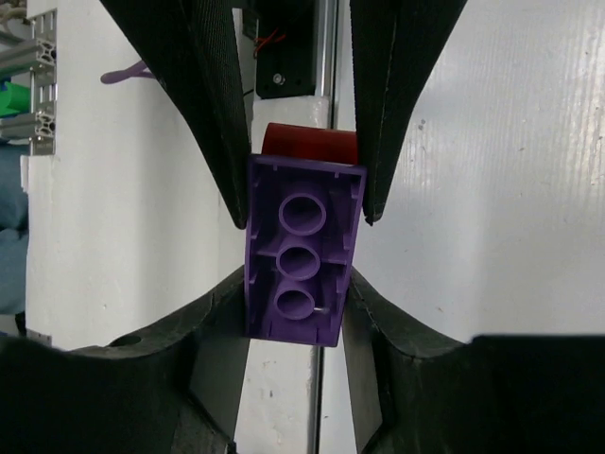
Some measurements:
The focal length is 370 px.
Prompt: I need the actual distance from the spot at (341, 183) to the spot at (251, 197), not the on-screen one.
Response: Around 25 mm, point to point.

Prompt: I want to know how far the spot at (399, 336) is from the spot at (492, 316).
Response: Estimated: 268 mm.

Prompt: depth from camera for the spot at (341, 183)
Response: Depth: 103 mm.

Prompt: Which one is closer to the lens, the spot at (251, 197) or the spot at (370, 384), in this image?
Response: That would be the spot at (370, 384).

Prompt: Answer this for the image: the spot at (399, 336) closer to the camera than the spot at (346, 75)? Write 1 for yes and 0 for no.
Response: 1

